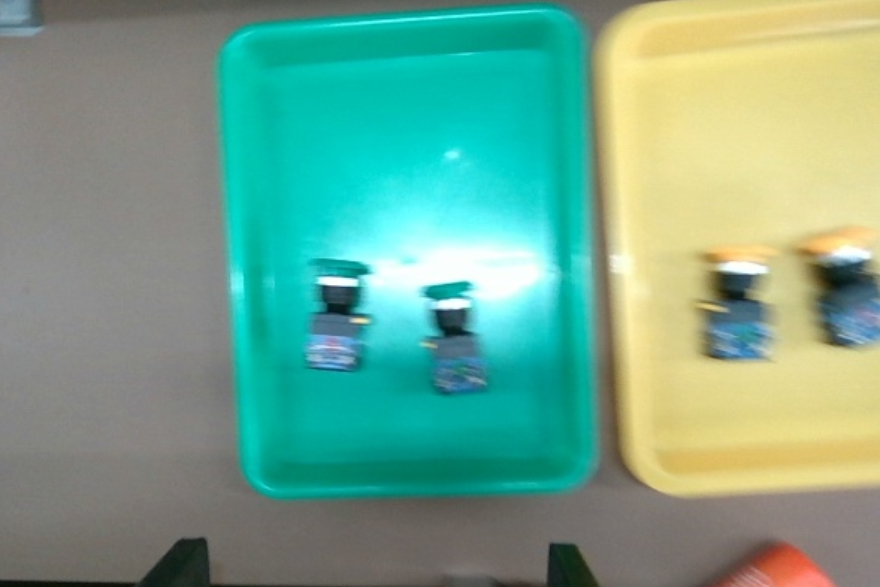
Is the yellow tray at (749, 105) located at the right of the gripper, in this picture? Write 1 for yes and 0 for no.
1
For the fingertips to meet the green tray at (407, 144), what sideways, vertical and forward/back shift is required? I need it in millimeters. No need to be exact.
3 mm right / 177 mm up / 280 mm forward
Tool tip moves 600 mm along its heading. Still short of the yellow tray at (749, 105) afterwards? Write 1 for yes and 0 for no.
0
